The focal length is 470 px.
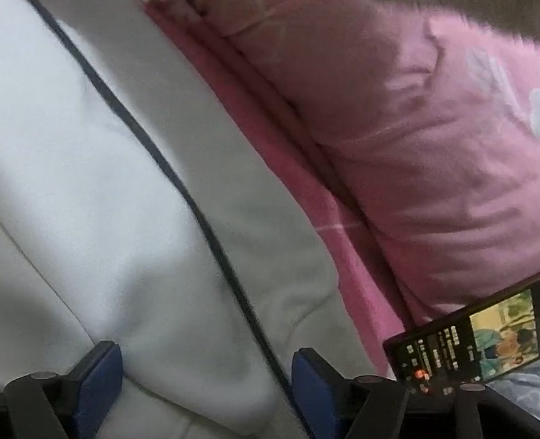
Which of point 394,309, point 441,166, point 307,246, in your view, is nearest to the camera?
point 307,246

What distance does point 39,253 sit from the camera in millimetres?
141

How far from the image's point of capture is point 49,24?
0.187m

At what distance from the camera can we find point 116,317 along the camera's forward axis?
15.1 centimetres

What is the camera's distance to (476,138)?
11.30 inches

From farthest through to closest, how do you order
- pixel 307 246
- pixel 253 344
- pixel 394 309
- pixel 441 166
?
pixel 394 309, pixel 441 166, pixel 307 246, pixel 253 344

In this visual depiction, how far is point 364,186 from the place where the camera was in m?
0.334

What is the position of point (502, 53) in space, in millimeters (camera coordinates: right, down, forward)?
(163, -115, 283)

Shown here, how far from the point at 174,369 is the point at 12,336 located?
59mm

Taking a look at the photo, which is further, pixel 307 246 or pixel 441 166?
pixel 441 166

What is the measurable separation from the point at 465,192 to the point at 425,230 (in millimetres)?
42

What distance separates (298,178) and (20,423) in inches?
10.39

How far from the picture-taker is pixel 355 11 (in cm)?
26.9

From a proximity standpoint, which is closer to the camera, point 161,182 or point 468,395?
point 468,395

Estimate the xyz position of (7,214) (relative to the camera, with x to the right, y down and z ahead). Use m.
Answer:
(-0.086, -0.002, 0.137)

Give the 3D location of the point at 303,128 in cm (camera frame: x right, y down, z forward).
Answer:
(2.5, -6.6, 33.8)

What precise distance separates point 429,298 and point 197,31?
0.266 meters

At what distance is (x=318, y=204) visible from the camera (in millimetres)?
323

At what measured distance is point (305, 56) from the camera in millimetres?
294

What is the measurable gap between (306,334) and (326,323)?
1.7 cm

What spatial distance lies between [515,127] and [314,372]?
253 millimetres

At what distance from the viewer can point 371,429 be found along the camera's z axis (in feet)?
0.266

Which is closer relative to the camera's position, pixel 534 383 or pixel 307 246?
pixel 307 246
